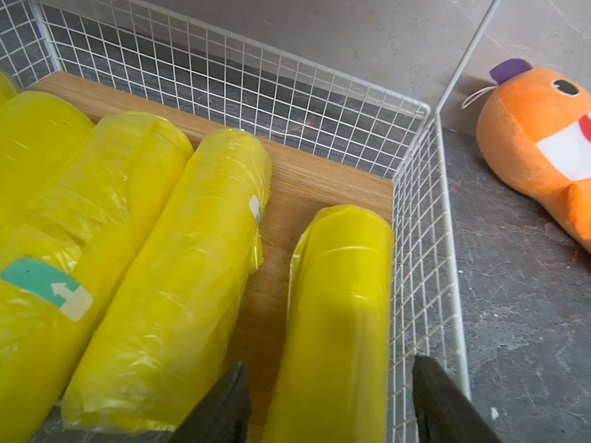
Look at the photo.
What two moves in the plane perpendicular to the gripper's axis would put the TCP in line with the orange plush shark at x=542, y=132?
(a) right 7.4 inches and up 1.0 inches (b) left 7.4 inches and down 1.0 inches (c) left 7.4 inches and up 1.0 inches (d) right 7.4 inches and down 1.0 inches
a

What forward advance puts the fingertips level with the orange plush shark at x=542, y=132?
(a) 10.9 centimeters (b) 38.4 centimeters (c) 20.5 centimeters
c

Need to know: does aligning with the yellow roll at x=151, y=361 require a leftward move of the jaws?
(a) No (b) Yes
b

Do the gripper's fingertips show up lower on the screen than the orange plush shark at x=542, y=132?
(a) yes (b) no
a

